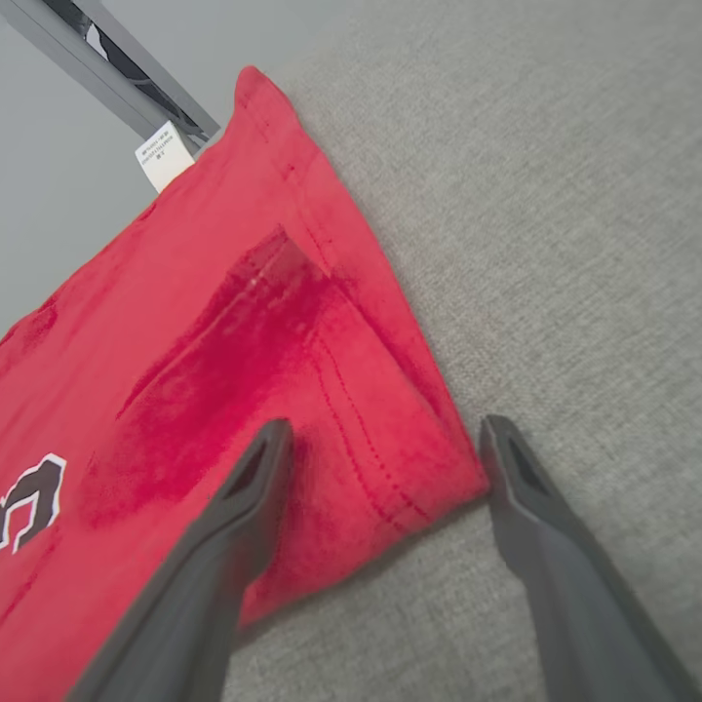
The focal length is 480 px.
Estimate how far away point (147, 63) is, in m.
0.492
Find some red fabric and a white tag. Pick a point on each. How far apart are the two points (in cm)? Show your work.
Red fabric: at (231, 323), depth: about 11.9 cm
White tag: at (162, 154), depth: about 24.1 cm
Difference in the image plane: about 12.6 cm
Depth difference = 24.1 - 11.9 = 12.2 cm
Distance = sqrt(difference in the image plane^2 + depth difference^2) = sqrt(12.6^2 + 12.2^2) = 17.5 cm
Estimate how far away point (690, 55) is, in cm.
10.9
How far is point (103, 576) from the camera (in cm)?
13.2
